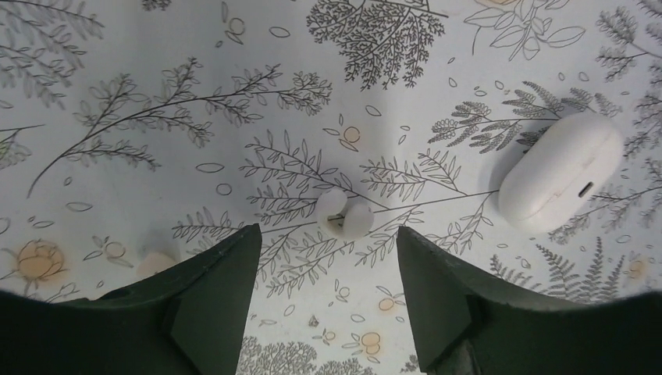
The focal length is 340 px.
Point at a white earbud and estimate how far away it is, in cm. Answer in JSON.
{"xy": [348, 230], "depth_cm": 16.5}
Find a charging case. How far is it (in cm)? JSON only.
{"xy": [568, 164], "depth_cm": 15.5}
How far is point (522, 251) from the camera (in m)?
0.195
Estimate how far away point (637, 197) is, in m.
0.200
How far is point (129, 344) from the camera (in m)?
0.055
